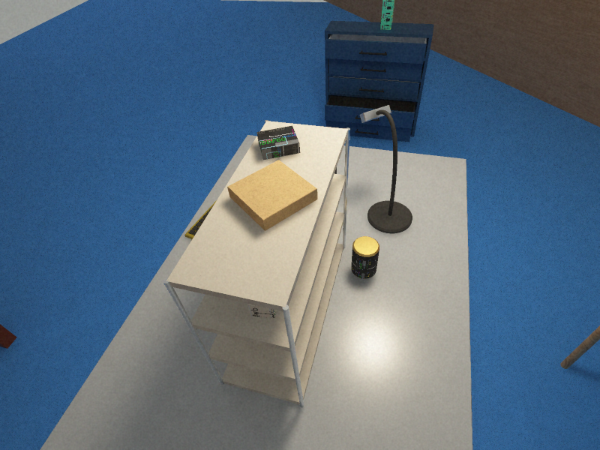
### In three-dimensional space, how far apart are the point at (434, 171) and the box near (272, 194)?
918 mm or so.

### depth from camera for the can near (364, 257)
Roughly 1017 mm.

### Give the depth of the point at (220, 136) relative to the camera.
The depth is 2776 mm.

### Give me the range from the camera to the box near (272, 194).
Roughly 687 mm from the viewpoint.

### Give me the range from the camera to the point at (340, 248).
1157 mm or so.

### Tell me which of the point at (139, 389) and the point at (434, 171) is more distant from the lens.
The point at (434, 171) is further away.

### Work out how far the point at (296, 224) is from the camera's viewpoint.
Maybe 670 mm.

